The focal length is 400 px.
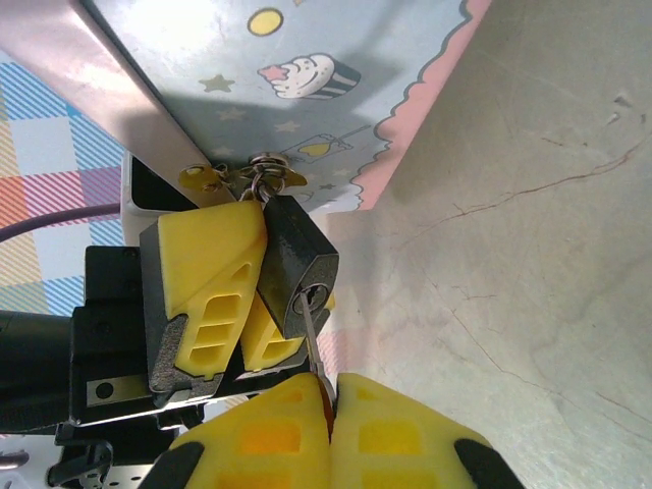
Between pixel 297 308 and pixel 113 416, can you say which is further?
pixel 113 416

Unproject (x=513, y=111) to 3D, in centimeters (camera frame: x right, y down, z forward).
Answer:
(4.9, -3.4, 10.2)

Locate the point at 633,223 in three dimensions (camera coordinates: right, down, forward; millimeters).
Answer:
(58, -4, 74)

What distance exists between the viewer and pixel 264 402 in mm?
76

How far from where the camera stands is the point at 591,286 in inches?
3.37

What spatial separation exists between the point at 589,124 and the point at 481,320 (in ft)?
0.23

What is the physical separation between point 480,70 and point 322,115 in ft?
0.17

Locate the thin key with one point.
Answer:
(311, 336)

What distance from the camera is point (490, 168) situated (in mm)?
115

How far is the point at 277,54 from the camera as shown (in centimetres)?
7.1

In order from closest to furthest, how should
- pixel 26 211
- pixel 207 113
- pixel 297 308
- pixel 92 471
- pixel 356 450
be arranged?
pixel 356 450 → pixel 207 113 → pixel 297 308 → pixel 92 471 → pixel 26 211

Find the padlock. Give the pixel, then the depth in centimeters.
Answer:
[299,268], 10.4 centimeters

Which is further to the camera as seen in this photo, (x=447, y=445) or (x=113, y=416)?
(x=113, y=416)

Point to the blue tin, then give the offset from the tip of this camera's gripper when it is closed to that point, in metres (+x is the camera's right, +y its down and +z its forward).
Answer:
(336, 92), offset (0.002, -0.068, -0.007)

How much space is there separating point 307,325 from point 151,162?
0.06 m

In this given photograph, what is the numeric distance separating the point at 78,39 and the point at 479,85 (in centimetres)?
10.0

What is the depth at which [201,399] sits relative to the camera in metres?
0.15

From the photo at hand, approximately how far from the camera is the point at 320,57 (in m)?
0.07

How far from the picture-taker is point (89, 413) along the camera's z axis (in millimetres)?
145

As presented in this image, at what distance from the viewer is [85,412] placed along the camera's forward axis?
0.14 m
